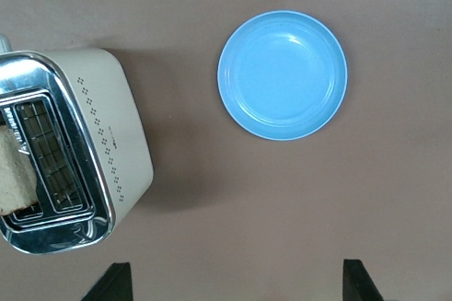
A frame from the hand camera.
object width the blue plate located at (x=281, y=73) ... 19.9cm
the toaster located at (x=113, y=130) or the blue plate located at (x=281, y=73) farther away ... the blue plate
